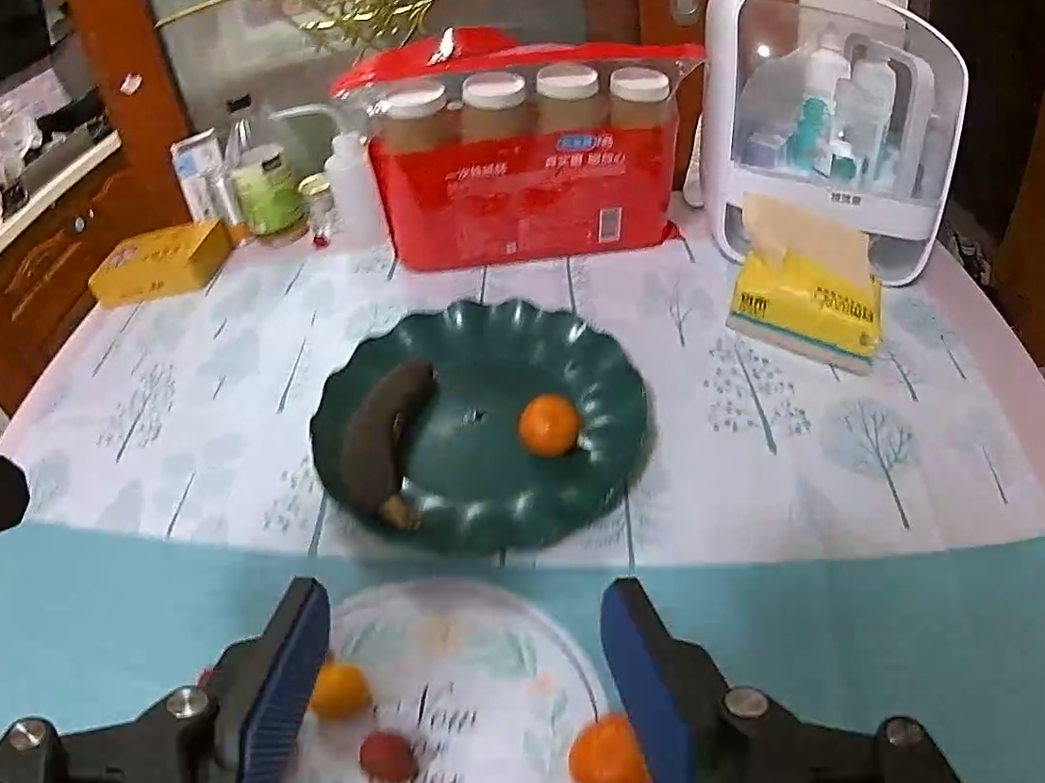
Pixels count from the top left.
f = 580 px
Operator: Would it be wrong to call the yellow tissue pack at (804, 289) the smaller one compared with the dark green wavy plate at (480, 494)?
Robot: no
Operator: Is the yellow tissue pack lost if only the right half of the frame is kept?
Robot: no
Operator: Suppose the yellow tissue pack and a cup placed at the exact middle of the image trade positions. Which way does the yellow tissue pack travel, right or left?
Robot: left
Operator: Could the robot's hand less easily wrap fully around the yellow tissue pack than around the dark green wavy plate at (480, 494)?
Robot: no
